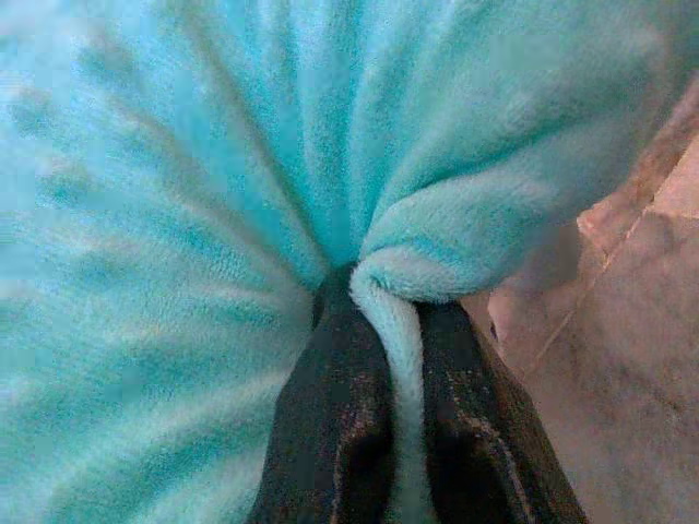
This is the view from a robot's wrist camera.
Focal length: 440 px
<question>If you measured from the camera, would the spot at (189, 156) or the spot at (56, 505) be closer?</question>
<answer>the spot at (56, 505)</answer>
<question>Estimate how far from the lens the spot at (264, 381) is. I need it in centimetres.</question>
<answer>8.6 cm</answer>
<question>What distance separates the spot at (173, 35) from the camera, in centimetres?</question>
<answer>9.5 cm</answer>
<question>I'm checking: the spot at (697, 400) further than 24 cm from the camera?</question>
<answer>yep</answer>
<question>quick q: the spot at (192, 39) under 6.2 cm from the cam?</question>
<answer>nope</answer>
<question>Say the depth of the spot at (51, 500). I need it in centimetres.</question>
<answer>7.4 cm</answer>
